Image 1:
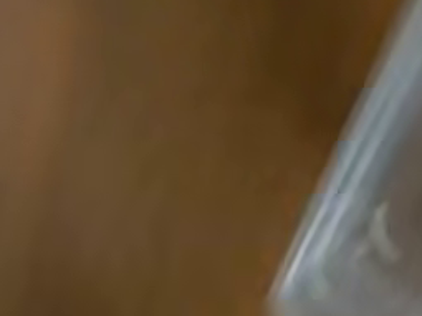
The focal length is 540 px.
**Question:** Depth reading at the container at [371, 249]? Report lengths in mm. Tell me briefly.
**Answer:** Depth: 297 millimetres.

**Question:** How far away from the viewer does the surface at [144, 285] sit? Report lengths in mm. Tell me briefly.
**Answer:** Maybe 381 millimetres.

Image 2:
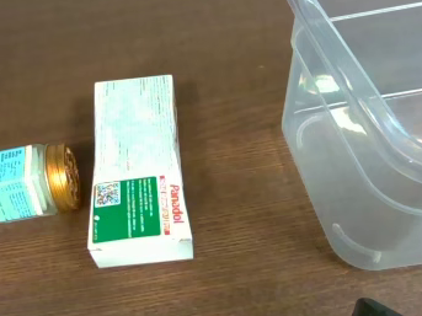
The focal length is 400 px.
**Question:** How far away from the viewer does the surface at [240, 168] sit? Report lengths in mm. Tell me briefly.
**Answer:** It's about 251 millimetres away.

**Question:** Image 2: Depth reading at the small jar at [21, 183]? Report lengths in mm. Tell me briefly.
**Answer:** About 201 millimetres from the camera.

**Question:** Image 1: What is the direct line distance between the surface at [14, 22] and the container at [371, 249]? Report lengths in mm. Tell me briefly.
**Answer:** It's about 290 millimetres.

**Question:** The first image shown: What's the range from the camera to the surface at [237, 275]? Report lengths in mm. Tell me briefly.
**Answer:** Depth: 344 millimetres.

